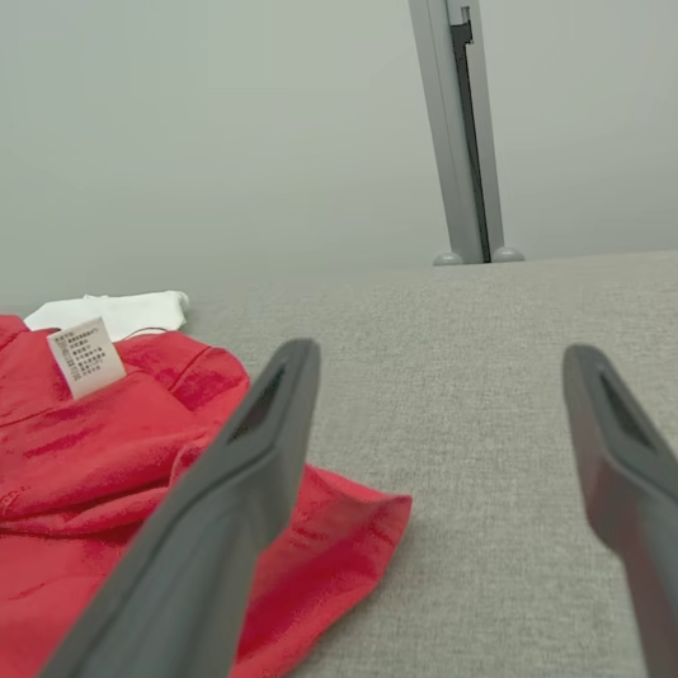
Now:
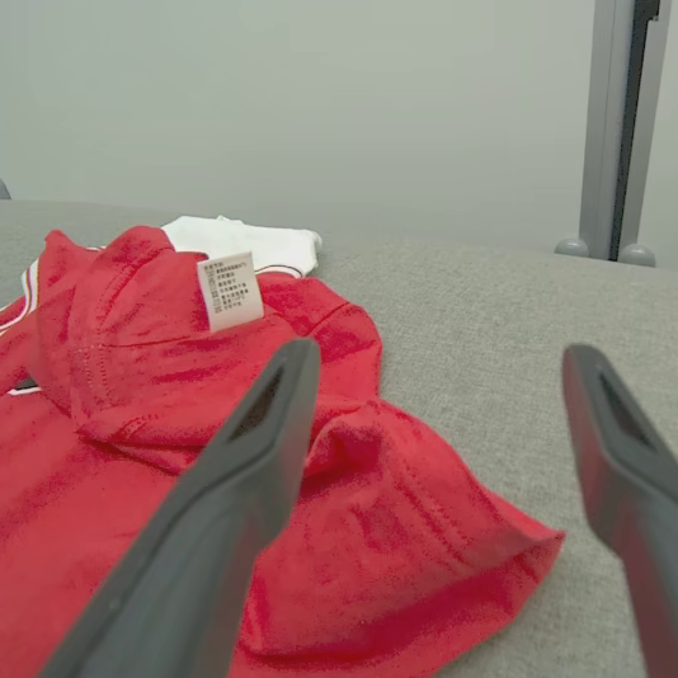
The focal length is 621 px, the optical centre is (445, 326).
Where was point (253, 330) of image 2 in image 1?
[117, 390]
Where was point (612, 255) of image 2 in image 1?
[485, 260]
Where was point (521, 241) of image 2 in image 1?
[399, 265]
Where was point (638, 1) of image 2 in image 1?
[452, 29]
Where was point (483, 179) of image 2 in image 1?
[350, 214]
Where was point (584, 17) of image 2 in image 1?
[407, 50]
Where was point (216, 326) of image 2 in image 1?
[78, 393]
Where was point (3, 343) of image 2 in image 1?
out of view
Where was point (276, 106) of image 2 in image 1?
[134, 180]
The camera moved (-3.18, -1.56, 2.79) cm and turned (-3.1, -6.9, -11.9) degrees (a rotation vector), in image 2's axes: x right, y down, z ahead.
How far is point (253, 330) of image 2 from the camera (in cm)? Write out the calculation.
Match in image 1: (117, 390)
Lens distortion: small
Without the rotation = (117, 390) rotated by (3.1, 6.9, 11.9) degrees = (205, 296)
Shift in x = 205 - 253 = -48 px
Pixels from centre = 205 - 445 = -240 px
Depth = (focal length × move right - pixels from centre × move ahead) / shift = (621 × (-3.18) - (-240) × 2.79) / (-48) = (-1974.78 - (-669.6)) / (-48) = -1305.18 / (-48) = 27.2 cm
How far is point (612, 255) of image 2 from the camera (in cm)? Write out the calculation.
Match in image 1: (485, 260)
Lens distortion: small
Without the rotation = (485, 260) rotated by (3.1, 6.9, 11.9) degrees = (578, 242)
Shift in x = 578 - 612 = -34 px
Pixels from centre = 578 - 445 = 133 px
Depth = (focal length × move right - pixels from centre × move ahead) / shift = (621 × (-3.18) - 133 × 2.79) / (-34) = (-1974.78 - 371.07) / (-34) = -2345.85 / (-34) = 69.0 cm
